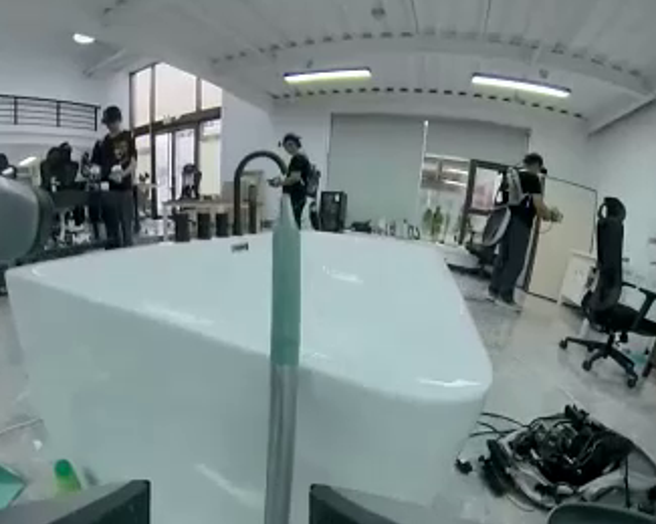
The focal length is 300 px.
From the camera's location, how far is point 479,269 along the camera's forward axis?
5361 millimetres

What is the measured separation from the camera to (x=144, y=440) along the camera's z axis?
30.4 cm

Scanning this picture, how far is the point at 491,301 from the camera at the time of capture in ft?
11.517

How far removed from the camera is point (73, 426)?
1.275ft

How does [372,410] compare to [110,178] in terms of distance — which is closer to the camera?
[372,410]

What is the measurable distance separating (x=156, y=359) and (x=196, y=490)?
0.182 metres

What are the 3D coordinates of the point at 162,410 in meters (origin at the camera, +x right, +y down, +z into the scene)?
(-0.185, 0.165, 0.283)

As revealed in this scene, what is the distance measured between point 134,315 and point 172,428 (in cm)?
14.2

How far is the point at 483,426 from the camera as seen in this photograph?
1.103 metres

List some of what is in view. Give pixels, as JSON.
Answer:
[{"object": "handle", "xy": [279, 406]}]

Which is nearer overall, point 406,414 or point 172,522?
point 406,414

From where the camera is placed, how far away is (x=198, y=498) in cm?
27.9

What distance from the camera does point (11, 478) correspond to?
0.368 m

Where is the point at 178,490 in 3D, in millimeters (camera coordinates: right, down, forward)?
(-184, 299, 291)

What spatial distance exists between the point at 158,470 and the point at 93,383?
0.547 ft

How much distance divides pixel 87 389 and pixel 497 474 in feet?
3.646

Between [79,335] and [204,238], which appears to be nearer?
[79,335]

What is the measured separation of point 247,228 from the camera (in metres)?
4.511
